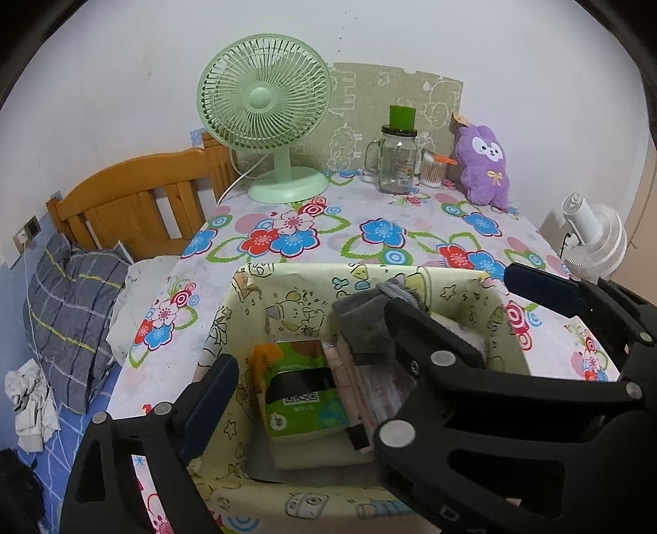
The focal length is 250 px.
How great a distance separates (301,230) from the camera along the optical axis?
15.52 inches

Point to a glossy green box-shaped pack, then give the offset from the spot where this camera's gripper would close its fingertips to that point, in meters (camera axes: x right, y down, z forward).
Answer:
(304, 390), offset (-0.017, 0.032, 0.023)

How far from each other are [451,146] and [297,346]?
0.64m

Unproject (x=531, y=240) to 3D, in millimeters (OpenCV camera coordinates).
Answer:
(417, -98, 397)

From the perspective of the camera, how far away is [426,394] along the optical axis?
2.38 inches

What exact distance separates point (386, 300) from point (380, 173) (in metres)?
0.41

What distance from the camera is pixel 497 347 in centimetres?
14.4

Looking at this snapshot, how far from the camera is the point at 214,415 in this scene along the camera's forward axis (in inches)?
3.27

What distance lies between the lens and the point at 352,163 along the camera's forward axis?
0.58m

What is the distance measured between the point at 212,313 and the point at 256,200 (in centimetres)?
28.9

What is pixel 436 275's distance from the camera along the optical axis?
17.7 centimetres

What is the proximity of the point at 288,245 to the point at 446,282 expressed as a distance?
0.25 meters

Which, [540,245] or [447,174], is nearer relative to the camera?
[540,245]

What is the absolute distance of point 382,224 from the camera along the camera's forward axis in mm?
398

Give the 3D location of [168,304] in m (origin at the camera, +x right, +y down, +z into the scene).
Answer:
(-0.215, 0.022, 0.283)

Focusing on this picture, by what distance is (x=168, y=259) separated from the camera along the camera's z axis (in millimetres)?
476

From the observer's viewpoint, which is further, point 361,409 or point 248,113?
point 248,113

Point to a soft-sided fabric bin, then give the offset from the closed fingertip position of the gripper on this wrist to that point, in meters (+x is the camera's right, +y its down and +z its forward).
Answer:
[464,288], offset (0.106, -0.034, 0.051)

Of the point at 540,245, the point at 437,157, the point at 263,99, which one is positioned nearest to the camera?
the point at 263,99
